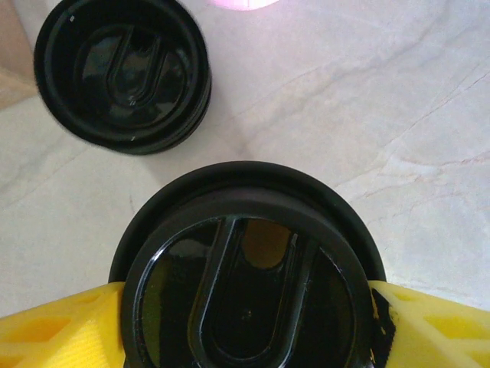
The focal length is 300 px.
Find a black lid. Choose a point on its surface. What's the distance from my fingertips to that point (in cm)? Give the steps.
Where the fingertips would meet: pixel (246, 298), depth ≈ 9.3 cm
Black lid: pixel (121, 67), depth ≈ 17.3 cm
Ahead = object depth − fingertip depth = 17.3 − 9.3 = 8.0 cm
Right of the fingertips ≈ -7.1 cm
Down from the fingertips ≈ -10.3 cm
Total distance = √(ahead² + right² + down²) = √(8.0² + (-7.1)² + (-10.3)²) = 14.8 cm
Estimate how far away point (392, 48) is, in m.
0.20
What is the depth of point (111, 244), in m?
0.21
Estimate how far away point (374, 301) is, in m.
0.08
